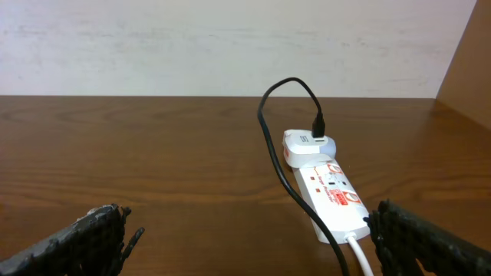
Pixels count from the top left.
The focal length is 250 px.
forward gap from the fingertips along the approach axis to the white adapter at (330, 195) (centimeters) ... 17.2
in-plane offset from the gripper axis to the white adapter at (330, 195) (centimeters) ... right 10.4; down 11.8
